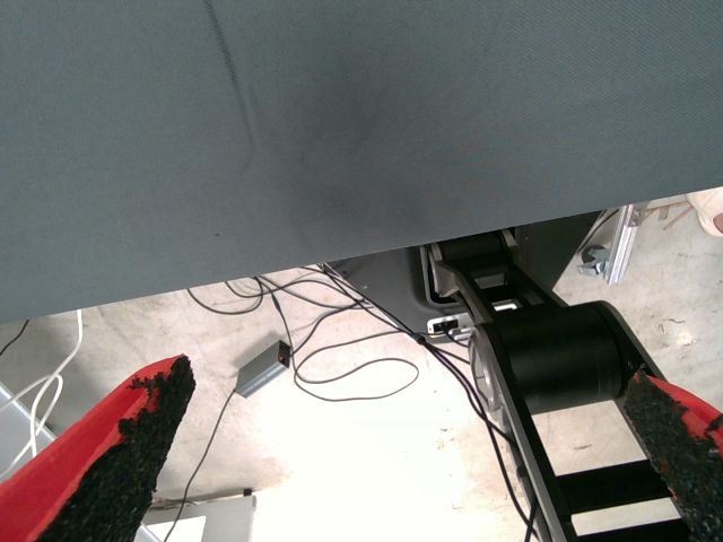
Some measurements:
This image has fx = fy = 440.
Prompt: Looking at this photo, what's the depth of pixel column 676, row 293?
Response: 46.1 inches

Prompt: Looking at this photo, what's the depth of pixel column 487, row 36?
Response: 6.9 inches

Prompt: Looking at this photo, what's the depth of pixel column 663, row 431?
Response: 3.3 inches

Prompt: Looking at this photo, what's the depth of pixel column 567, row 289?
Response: 44.7 inches

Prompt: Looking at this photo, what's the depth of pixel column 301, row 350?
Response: 46.4 inches

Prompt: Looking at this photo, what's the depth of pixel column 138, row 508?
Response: 2.9 inches

